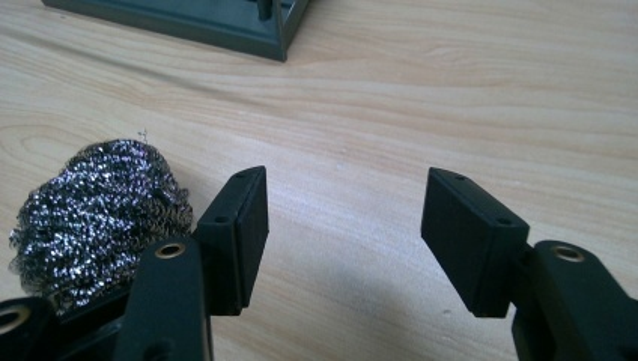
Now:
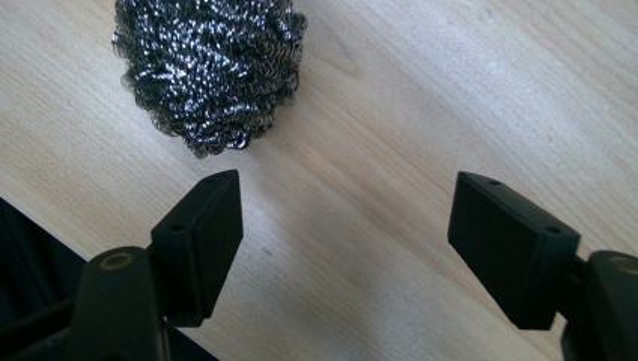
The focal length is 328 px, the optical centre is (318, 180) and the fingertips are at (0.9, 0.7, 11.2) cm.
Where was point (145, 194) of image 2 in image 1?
out of view
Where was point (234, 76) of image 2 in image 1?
[119, 231]
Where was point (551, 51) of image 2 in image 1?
[398, 175]
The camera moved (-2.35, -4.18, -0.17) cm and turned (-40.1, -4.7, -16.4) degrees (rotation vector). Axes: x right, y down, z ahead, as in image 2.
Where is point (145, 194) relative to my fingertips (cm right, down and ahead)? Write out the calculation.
In image 1: out of view, so can't triangulate
Depth by eye ≈ 13.8 cm
Right of the camera = (x - centre x) × depth / focal length = (145 - 318) × 13.8 / 328 = -7.3 cm
Down from the camera = (y - centre y) × depth / focal length = (194 - 180) × 13.8 / 328 = 0.6 cm
Offset = (right, down, depth) - fingertips = (-7.3, 0.6, 13.8) - (0.9, 0.7, 11.2) = (-8.2, -0.1, 2.6) cm
Would closing now pinch that exact spot? no
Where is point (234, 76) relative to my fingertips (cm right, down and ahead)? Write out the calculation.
In image 1: (119, 231)
Lens distortion: small
Corrected for the turn = (119, 231) rotated by (40.1, 4.7, 16.4) degrees = (146, -84)
Shift in y = -84 - 76 = -160 px
Pixels from centre = -84 - 180 = -264 px
Depth = (focal length × move down - pixels from centre × move ahead) / shift = (328 × (-4.18) - (-264) × (-0.17)) / (-160) = (-1371.04 - 44.88) / (-160) = -1415.92 / (-160) = 8.8 cm
Right of the camera = (x - centre x) × depth / focal length = (234 - 318) × 8.8 / 328 = -2.3 cm
Down from the camera = (y - centre y) × depth / focal length = (76 - 180) × 8.8 / 328 = -2.8 cm
Offset = (right, down, depth) - fingertips = (-2.3, -2.8, 8.8) - (0.9, 0.7, 11.2) = (-3.2, -3.5, -2.4) cm
Would closing now pinch that exact spot? no
